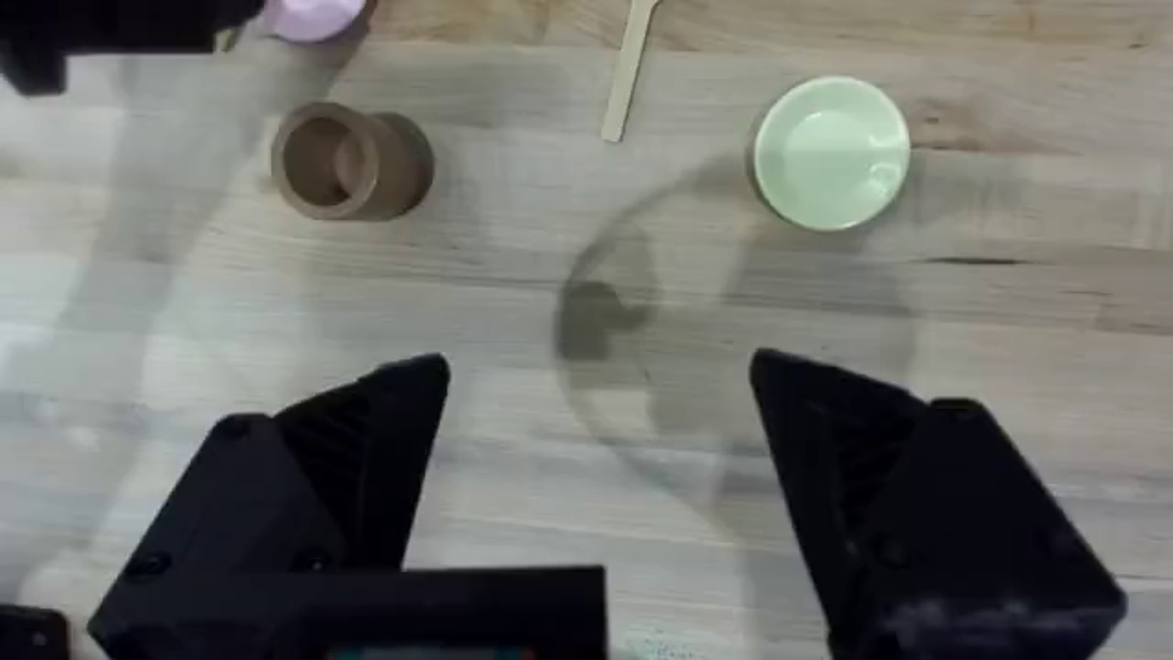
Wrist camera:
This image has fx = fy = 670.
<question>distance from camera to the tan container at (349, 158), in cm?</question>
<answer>From the lens, the tan container at (349, 158) is about 37.7 centimeters away.</answer>
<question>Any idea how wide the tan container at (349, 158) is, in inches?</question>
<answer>The tan container at (349, 158) has a width of 2.1 inches.</answer>
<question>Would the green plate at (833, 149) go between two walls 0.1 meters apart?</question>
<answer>yes</answer>
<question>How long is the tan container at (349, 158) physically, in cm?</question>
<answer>Along its longest axis, the tan container at (349, 158) measures 8.5 centimeters.</answer>
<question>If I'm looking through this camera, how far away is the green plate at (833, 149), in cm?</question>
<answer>The estimated depth of the green plate at (833, 149) from the camera is 35.7 centimeters.</answer>
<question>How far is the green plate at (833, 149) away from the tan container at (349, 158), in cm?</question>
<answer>The green plate at (833, 149) and the tan container at (349, 158) are 26.6 centimeters apart.</answer>
